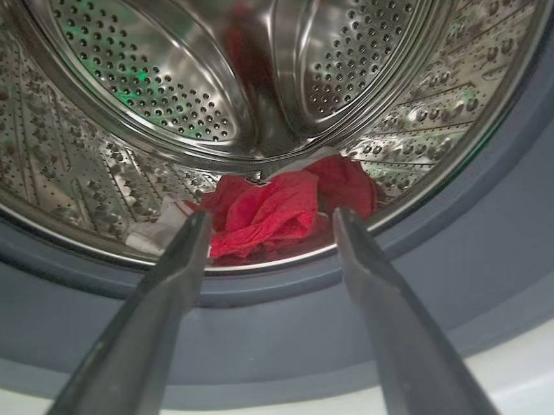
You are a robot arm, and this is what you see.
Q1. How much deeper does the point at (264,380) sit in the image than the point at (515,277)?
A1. 4.0 cm

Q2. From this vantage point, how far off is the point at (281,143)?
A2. 51.7 cm

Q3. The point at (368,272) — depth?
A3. 7.5 cm

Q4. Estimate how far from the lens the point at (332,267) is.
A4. 20.0 cm

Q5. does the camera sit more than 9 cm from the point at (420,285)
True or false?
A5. true

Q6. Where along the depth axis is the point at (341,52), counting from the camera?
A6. 42.6 cm

